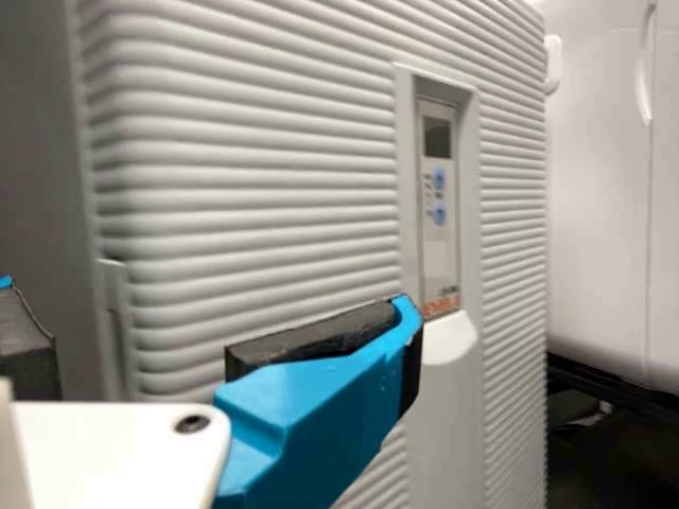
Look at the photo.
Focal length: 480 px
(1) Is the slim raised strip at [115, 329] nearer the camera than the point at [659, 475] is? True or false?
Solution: True
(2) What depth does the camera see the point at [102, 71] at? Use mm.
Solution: About 139 mm
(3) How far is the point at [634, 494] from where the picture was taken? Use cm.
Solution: About 39 cm
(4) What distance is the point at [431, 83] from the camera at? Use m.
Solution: About 0.22 m
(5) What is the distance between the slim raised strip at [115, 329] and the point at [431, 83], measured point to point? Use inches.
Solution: About 7 in
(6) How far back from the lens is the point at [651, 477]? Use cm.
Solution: About 42 cm
